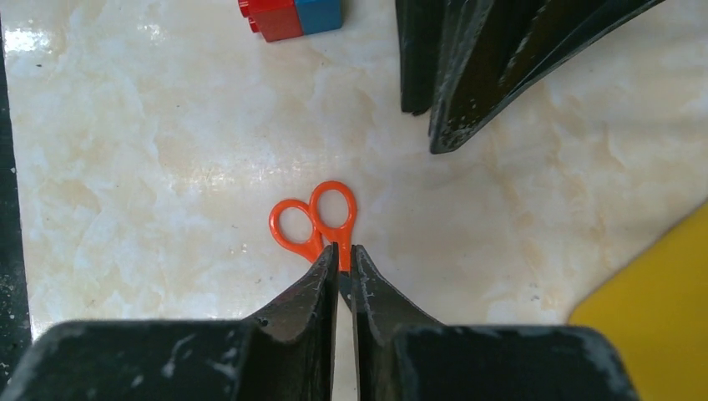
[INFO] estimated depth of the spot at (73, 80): 0.180 meters
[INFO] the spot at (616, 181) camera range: 0.189 meters
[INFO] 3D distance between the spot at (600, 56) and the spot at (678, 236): 0.100 meters
